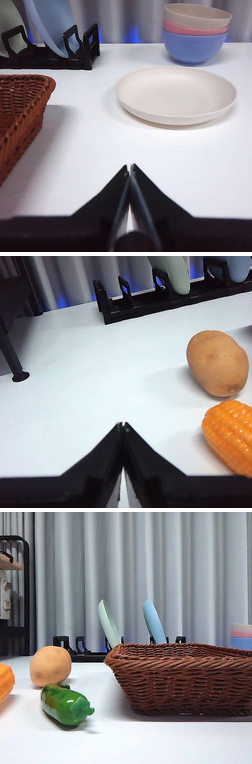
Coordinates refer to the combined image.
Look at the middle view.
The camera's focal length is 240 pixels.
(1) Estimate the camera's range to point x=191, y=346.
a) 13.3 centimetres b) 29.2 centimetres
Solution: b
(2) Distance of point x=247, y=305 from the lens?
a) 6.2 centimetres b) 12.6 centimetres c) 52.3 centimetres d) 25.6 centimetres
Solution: c
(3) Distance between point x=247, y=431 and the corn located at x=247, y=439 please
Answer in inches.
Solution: 0.3 inches
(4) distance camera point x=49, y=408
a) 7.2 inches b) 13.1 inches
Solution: b
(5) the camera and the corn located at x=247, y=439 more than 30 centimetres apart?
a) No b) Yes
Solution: a
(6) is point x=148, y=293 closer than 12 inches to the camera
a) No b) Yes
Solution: a
